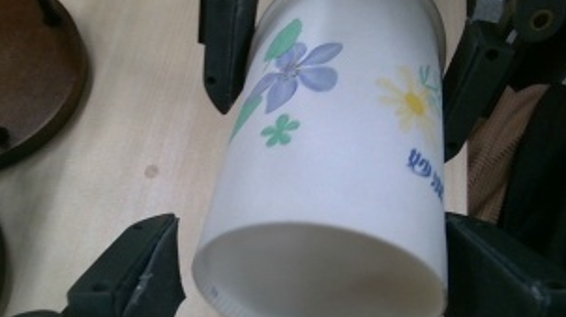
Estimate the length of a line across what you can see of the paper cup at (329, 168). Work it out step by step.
Actual size ≈ 4.7 cm
Edge pixels: (223, 168), (441, 168)
Apparent size = 441 − 223 = 218 px
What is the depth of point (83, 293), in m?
0.065
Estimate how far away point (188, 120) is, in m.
0.195
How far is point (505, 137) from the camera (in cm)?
28.6
